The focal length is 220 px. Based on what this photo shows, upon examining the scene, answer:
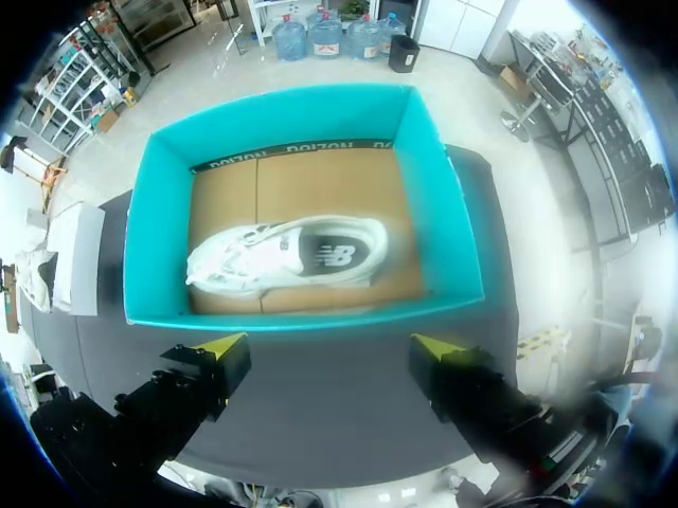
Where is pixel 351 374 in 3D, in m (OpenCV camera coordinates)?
(0.030, 0.184, 0.316)

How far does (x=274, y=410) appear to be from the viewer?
12.06 inches

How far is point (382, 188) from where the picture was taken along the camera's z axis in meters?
0.354

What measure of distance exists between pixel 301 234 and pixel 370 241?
3.25 inches

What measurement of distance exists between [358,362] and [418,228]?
22.9cm

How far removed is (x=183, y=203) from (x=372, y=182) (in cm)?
33.6

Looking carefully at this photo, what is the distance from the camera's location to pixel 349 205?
13.79 inches

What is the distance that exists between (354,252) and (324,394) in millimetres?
231

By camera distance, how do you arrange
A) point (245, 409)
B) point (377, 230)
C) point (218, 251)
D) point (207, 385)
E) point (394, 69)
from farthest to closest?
1. point (394, 69)
2. point (245, 409)
3. point (218, 251)
4. point (377, 230)
5. point (207, 385)

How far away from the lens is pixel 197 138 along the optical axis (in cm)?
27.2

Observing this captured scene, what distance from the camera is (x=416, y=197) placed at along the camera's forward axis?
318 mm

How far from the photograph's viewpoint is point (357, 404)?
0.307m

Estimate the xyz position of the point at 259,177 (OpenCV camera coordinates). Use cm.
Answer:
(-12.8, -13.9, 36.0)

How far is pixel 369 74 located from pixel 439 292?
1.865 metres

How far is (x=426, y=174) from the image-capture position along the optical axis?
26.8 cm

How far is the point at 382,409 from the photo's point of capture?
0.999 feet

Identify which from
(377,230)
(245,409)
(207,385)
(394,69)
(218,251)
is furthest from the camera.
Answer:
(394,69)

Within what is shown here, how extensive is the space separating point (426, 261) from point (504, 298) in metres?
0.202

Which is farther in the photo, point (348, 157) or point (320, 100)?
point (348, 157)

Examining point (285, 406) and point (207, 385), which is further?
point (285, 406)

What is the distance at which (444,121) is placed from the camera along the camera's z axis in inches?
49.07

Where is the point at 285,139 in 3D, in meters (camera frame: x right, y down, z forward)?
(-0.077, -0.194, 0.327)

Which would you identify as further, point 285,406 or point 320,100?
point 285,406
